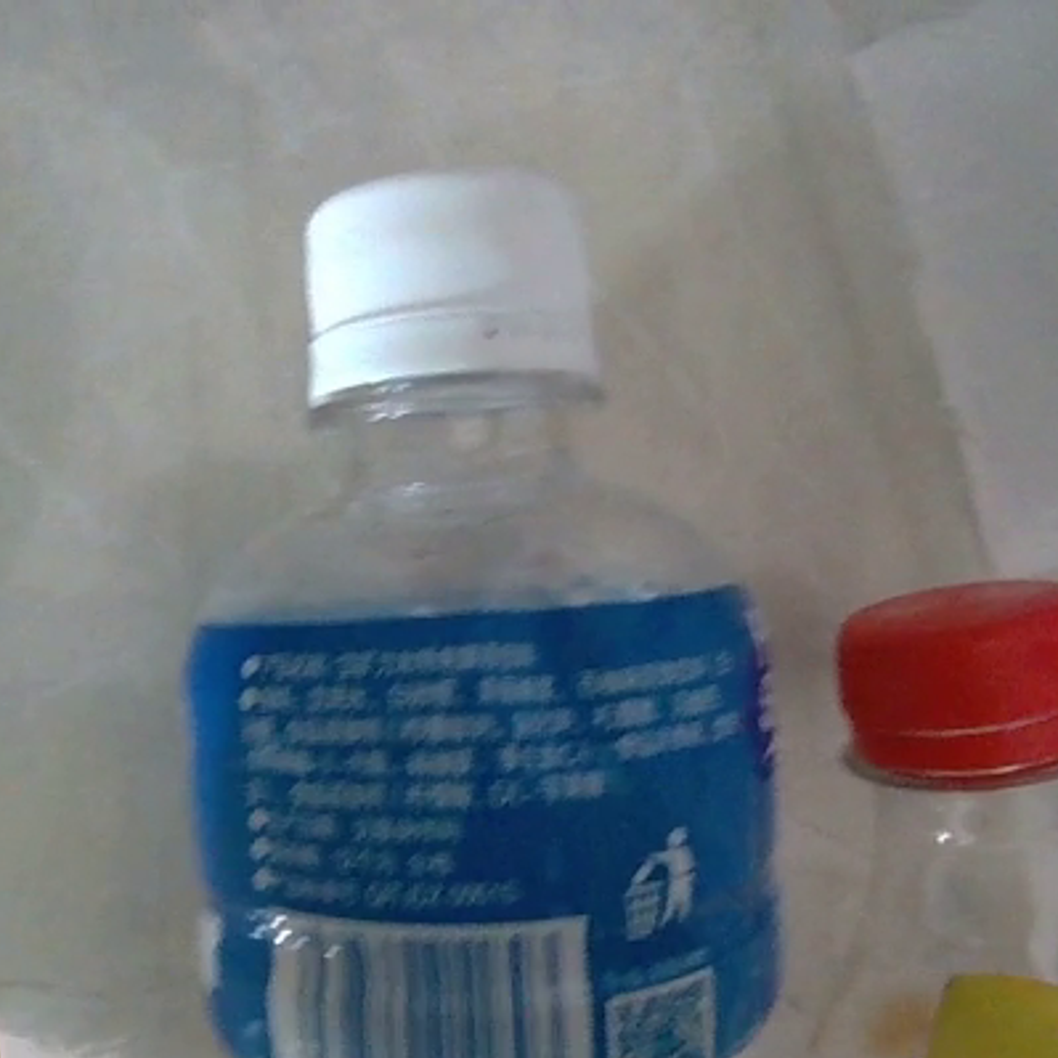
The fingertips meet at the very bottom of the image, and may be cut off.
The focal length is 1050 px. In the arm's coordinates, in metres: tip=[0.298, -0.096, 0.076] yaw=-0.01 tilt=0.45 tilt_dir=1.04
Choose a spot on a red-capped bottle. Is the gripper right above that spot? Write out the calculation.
Red-capped bottle: pixel (971, 690)
Where the gripper would land: (460, 1034)
Error right in the picture ≈ 0.064 m
Error up in the picture ≈ 0.027 m
Picture right, in the arm's axes = (cos(yaw), sin(yaw)) = (cos(-0.01), sin(-0.01)) = (1.000, -0.010)
Picture up, in the arm's axes = (-sin(yaw), cos(yaw)) = (0.010, 1.000)
Move = error right · picture right + error up · picture up = 0.064 · (1.000, -0.010) + 0.027 · (0.010, 1.000) = (0.064, 0.026) m
Goal = tip + move = (0.298, -0.096) + (0.064, 0.026) = (0.362, -0.070) m
Distance to move = √(0.064² + 0.026²) = 0.069 m
Lined up (within 0.02 m)? 0.069 ≥ 0.02, so no
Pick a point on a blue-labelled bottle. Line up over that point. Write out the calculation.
Blue-labelled bottle: pixel (481, 849)
Where the gripper would land: (460, 1034)
Error right in the picture ≈ 0.001 m
Error up in the picture ≈ 0.018 m
Picture right, in the arm's axes = (cos(yaw), sin(yaw)) = (cos(-0.01), sin(-0.01)) = (1.000, -0.010)
Picture up, in the arm's axes = (-sin(yaw), cos(yaw)) = (0.010, 1.000)
Move = error right · picture right + error up · picture up = 0.001 · (1.000, -0.010) + 0.018 · (0.010, 1.000) = (0.001, 0.018) m
Goal = tip + move = (0.298, -0.096) + (0.001, 0.018) = (0.299, -0.078) m
Distance to move = √(0.001² + 0.018²) = 0.018 m
Lined up already (within 0.02 m)? 0.018 < 0.02, so yes
